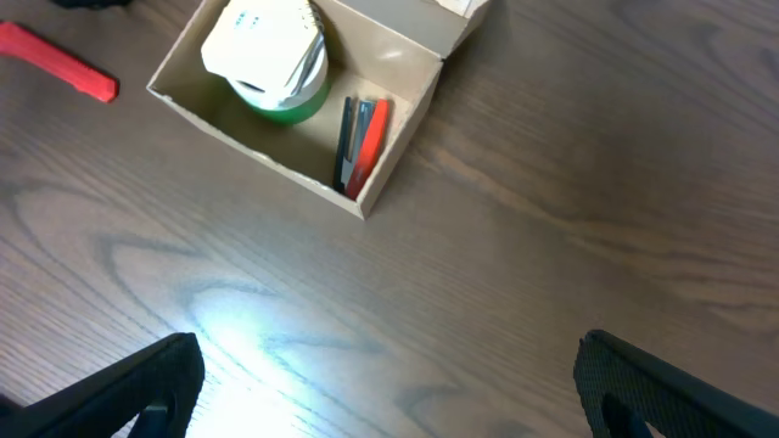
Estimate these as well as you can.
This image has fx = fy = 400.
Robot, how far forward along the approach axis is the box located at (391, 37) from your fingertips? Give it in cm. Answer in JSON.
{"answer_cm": 28.0}
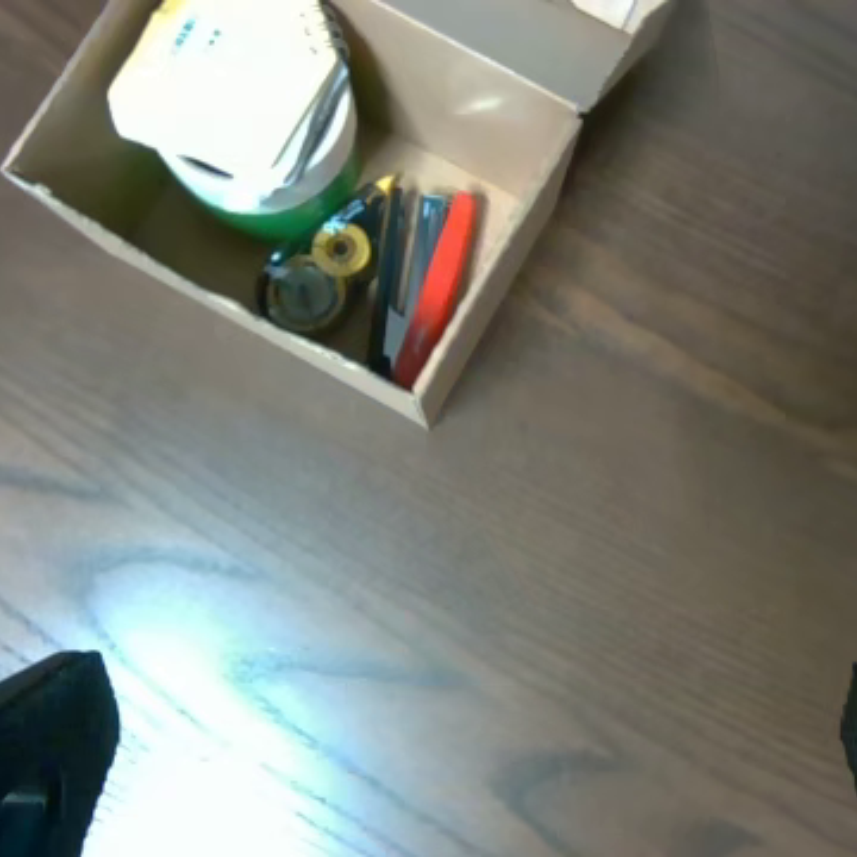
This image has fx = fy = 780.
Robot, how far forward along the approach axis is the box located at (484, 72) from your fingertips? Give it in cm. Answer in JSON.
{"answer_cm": 27.9}
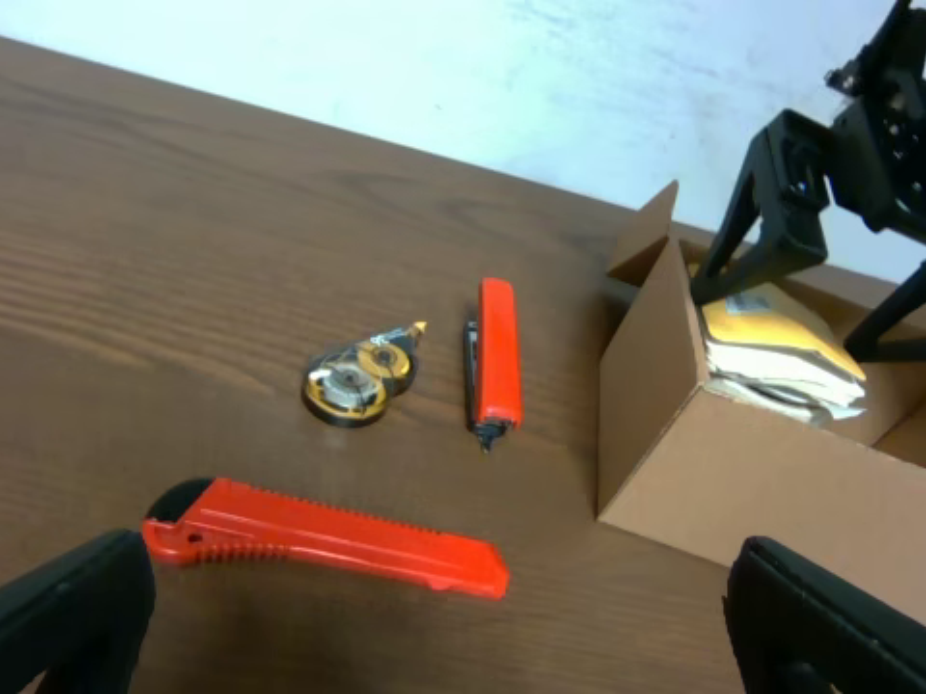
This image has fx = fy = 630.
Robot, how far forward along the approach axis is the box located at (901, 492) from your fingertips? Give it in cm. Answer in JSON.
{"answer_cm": 12.8}
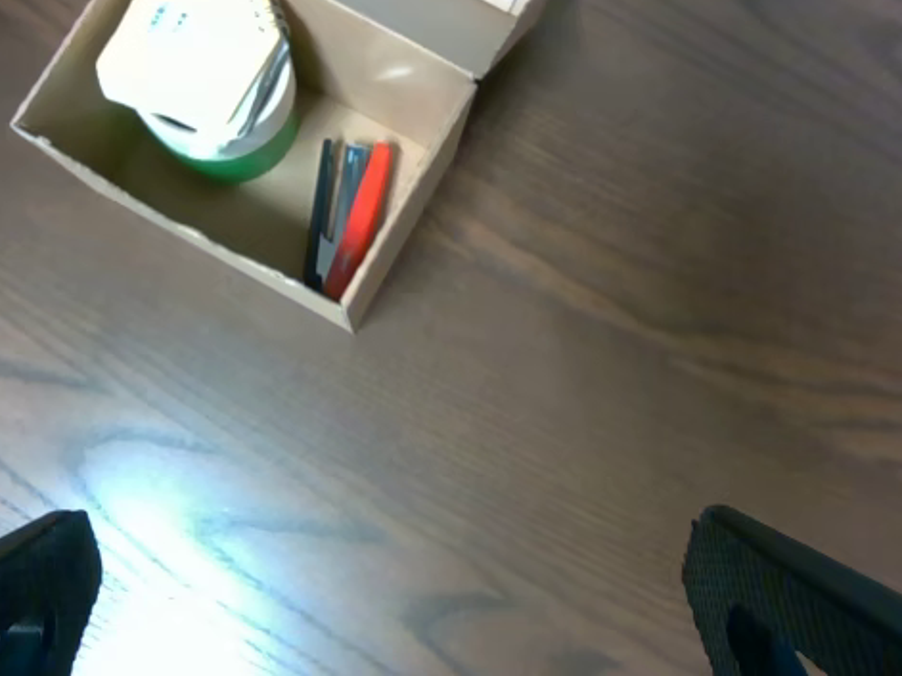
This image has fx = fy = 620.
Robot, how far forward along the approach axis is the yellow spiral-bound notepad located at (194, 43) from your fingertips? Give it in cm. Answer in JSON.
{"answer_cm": 26.8}
